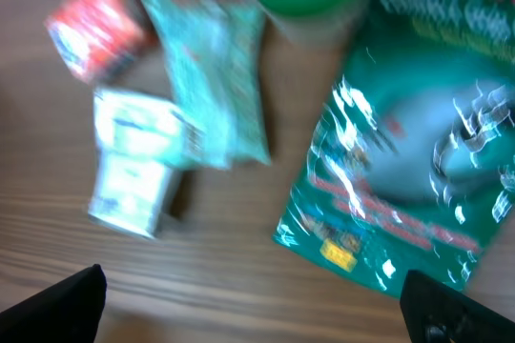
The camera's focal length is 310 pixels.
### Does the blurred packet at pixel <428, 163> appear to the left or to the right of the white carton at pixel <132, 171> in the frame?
right

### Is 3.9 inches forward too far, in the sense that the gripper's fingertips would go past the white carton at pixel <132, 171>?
no

